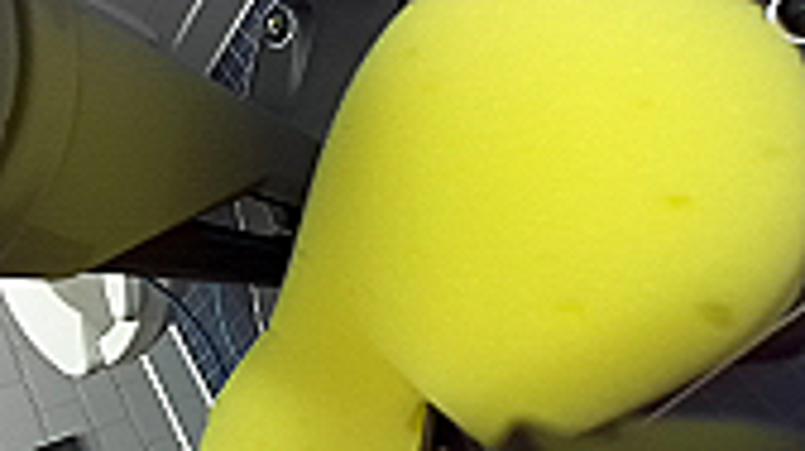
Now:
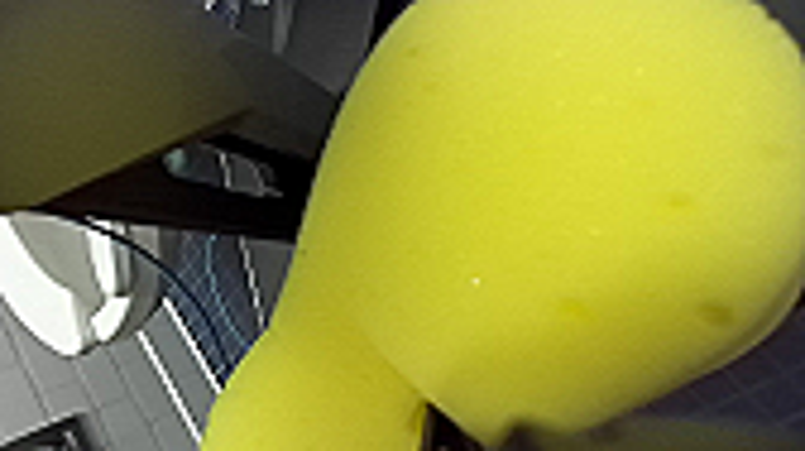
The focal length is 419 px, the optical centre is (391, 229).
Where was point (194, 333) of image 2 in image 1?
[195, 355]
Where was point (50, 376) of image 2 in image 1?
[51, 395]
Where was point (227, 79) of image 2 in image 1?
[248, 152]
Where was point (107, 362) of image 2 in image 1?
[109, 382]
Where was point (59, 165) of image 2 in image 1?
[102, 232]
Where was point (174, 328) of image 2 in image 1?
[177, 350]
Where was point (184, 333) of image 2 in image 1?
[186, 355]
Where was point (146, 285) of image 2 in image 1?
[153, 311]
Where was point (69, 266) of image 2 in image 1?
[80, 288]
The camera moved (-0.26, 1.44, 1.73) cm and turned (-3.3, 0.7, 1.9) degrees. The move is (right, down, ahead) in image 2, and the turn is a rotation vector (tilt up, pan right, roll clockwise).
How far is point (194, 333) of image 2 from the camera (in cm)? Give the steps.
In image 1: (195, 355)
Lens distortion: small
Without the rotation = (195, 355) rotated by (3.3, -0.7, -1.9) degrees = (196, 336)
Shift in y = 336 - 333 = 3 px, too small to triangulate
Depth: about 109.3 cm
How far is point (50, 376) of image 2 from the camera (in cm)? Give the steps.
In image 1: (51, 395)
Lens distortion: small
Without the rotation = (51, 395) rotated by (3.3, -0.7, -1.9) degrees = (55, 380)
Shift in x = 55 - 50 = 5 px, too small to triangulate
Depth: about 90.3 cm
